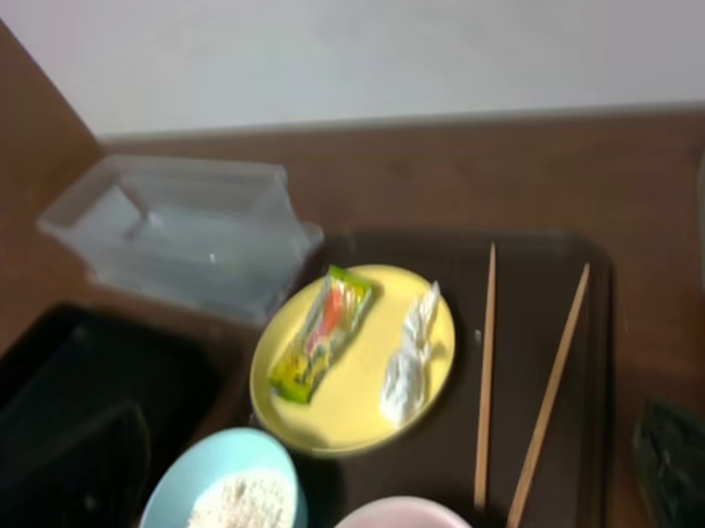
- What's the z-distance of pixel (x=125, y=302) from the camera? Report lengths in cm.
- The depth is 61.7 cm.
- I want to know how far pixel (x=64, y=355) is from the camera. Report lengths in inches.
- Pixel (x=64, y=355) sits about 22.9 in away.
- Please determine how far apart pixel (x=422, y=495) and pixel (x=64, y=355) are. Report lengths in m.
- Best guess: 0.451 m.
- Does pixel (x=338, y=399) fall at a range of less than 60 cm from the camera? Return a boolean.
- true
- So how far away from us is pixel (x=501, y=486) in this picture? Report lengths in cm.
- Looks like 33.0 cm.
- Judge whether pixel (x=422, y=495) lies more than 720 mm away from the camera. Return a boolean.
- false
